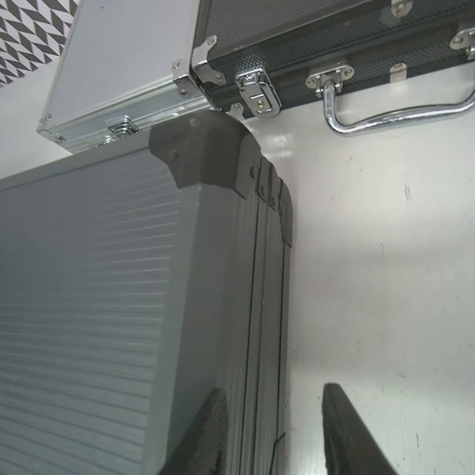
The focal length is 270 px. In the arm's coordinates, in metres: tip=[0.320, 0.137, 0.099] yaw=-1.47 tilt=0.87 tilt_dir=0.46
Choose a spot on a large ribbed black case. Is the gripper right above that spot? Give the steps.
Large ribbed black case: at (43, 308)
Where the gripper would land: (297, 372)
Error right in the image ~ -0.124 m
Error up in the image ~ 0.034 m
Image right, in the arm's axes = (cos(yaw), sin(yaw)) = (cos(-1.47), sin(-1.47)) = (0.101, -0.995)
Image up, in the arm's axes = (-sin(yaw), cos(yaw)) = (0.995, 0.101)
Move = error right * image right + error up * image up = -0.124 * (0.101, -0.995) + 0.034 * (0.995, 0.101) = (0.021, 0.127) m
Goal = tip + move = (0.320, 0.137) + (0.021, 0.127) = (0.341, 0.264) m
Length of the move = sqrt(0.021**2 + 0.127**2) = 0.129 m
Lined up (within 0.02 m)? 0.129 >= 0.02, so no
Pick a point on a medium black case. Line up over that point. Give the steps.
Medium black case: at (352, 33)
Where the gripper would land: (297, 372)
Error right in the image ~ 0.058 m
Error up in the image ~ 0.194 m
Image right, in the arm's axes = (cos(yaw), sin(yaw)) = (cos(-1.47), sin(-1.47)) = (0.101, -0.995)
Image up, in the arm's axes = (-sin(yaw), cos(yaw)) = (0.995, 0.101)
Move = error right * image right + error up * image up = 0.058 * (0.101, -0.995) + 0.194 * (0.995, 0.101) = (0.199, -0.038) m
Goal = tip + move = (0.320, 0.137) + (0.199, -0.038) = (0.519, 0.099) m
Length of the move = sqrt(0.199**2 + (-0.038)**2) = 0.203 m
Already lined up (within 0.02 m)? 0.203 >= 0.02, so no
